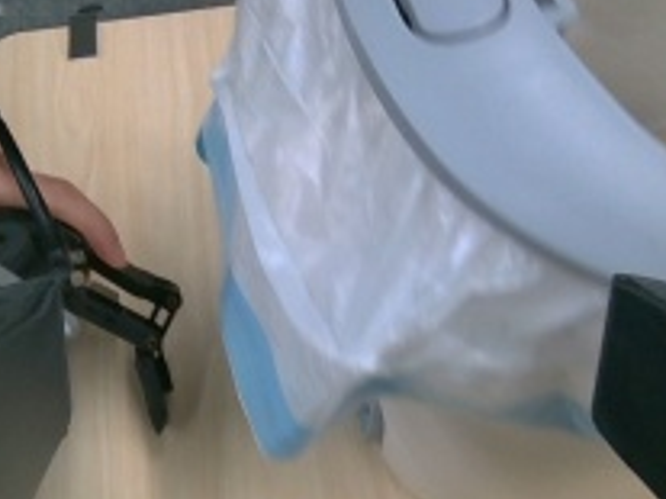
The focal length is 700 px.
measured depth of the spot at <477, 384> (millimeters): 157
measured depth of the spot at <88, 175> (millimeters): 439
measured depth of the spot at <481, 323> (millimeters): 143
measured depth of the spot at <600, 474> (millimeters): 279
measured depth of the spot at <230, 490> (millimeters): 338
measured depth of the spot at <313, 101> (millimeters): 168
